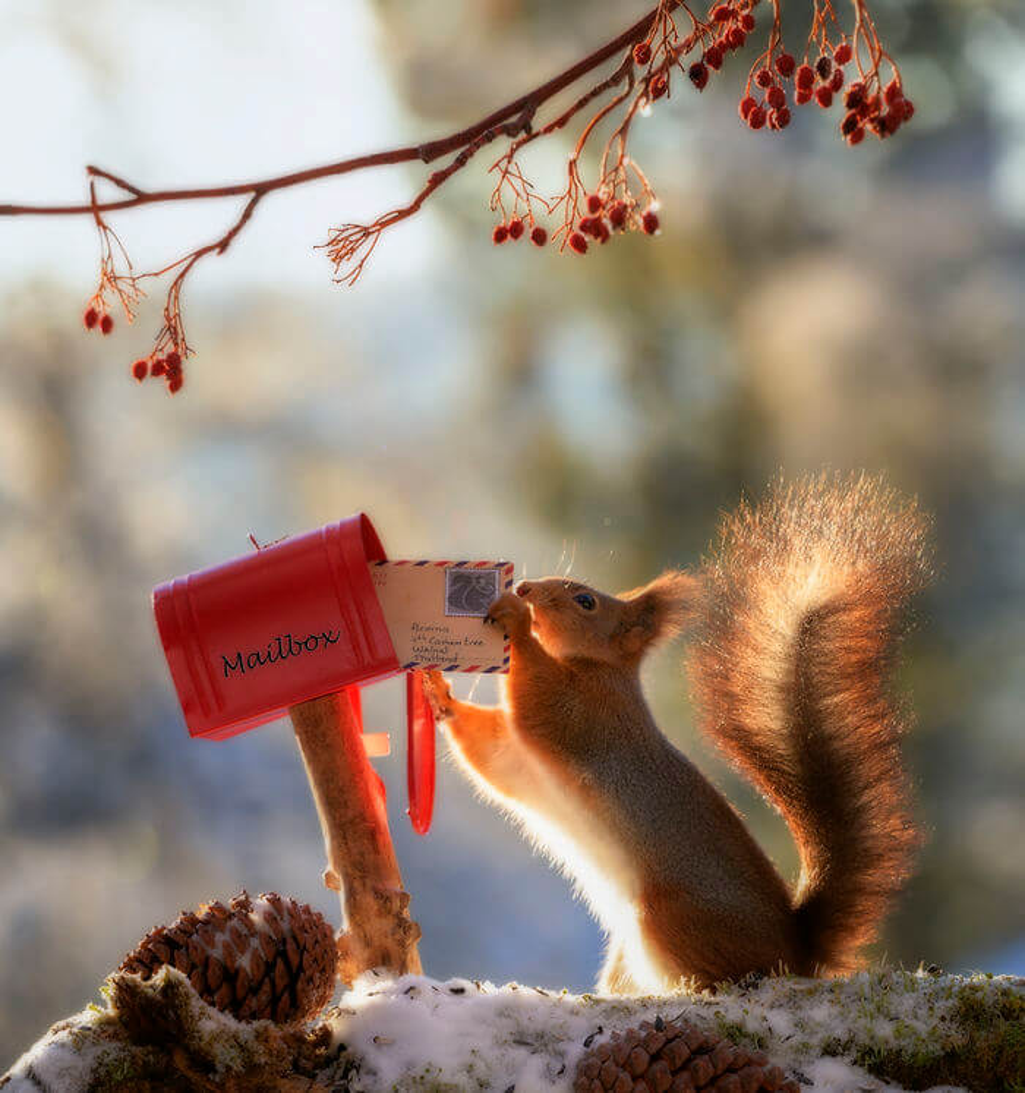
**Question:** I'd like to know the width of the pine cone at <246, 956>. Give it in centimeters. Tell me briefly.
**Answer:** About 4.1 centimetres, judging by the image.

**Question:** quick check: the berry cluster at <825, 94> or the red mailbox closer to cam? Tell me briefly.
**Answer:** It looks like the berry cluster is nearer.

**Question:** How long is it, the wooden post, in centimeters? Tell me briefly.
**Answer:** It comes to about 10.8 centimetres.

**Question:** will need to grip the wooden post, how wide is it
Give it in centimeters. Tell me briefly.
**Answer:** It's about 2.5 centimetres across.

